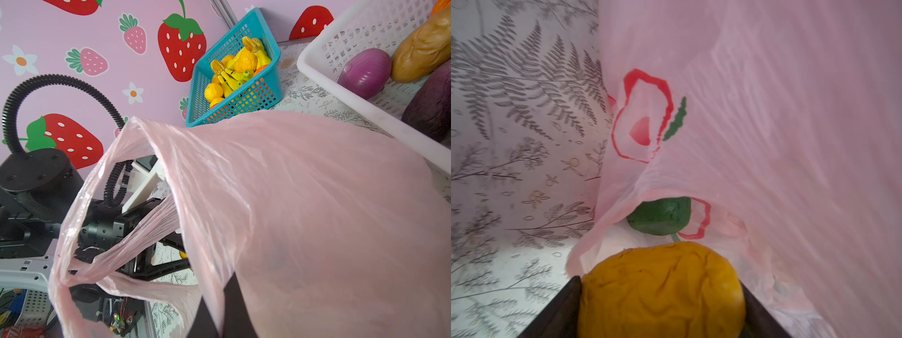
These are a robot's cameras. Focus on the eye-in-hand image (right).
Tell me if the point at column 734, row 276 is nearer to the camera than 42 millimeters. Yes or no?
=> No
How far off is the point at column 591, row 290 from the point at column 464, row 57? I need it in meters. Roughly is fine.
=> 0.18 meters
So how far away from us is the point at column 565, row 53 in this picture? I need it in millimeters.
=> 178 millimeters
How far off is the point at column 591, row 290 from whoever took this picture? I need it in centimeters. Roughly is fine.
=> 8 centimeters
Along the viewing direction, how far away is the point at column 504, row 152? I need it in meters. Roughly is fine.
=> 0.13 meters
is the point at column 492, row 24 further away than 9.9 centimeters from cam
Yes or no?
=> Yes
